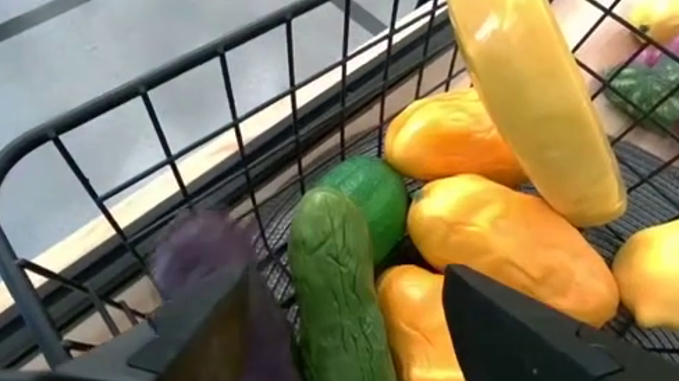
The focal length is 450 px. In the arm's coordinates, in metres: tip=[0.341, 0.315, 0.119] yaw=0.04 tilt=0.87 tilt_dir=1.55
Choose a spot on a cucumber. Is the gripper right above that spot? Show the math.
Cucumber: at (340, 306)
Where the gripper would land: (329, 348)
Error right in the picture: about 0.004 m
Error up in the picture: about 0.014 m
Picture right, in the arm's axes = (cos(yaw), sin(yaw)) = (cos(0.04), sin(0.04)) = (0.999, 0.040)
Picture up, in the arm's axes = (-sin(yaw), cos(yaw)) = (-0.040, 0.999)
Move = error right * picture right + error up * picture up = 0.004 * (0.999, 0.040) + 0.014 * (-0.040, 0.999) = (0.003, 0.014) m
Target = tip + move = (0.341, 0.315) + (0.003, 0.014) = (0.344, 0.329) m
Distance to move = sqrt(0.003^2 + 0.014^2) = 0.014 m
Lined up (within 0.02 m)? 0.014 < 0.02, so yes
